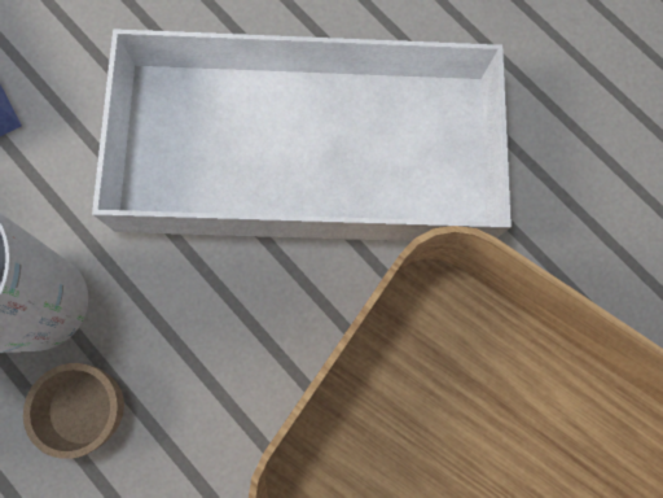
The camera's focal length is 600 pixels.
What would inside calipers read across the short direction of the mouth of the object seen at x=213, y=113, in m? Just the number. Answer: 0.111
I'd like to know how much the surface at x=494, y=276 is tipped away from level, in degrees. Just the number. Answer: 90
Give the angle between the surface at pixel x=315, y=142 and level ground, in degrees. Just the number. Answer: 0
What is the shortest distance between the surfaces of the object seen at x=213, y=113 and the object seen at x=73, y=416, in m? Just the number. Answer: 0.082
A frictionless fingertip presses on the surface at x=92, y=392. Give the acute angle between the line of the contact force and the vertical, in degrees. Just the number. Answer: 0
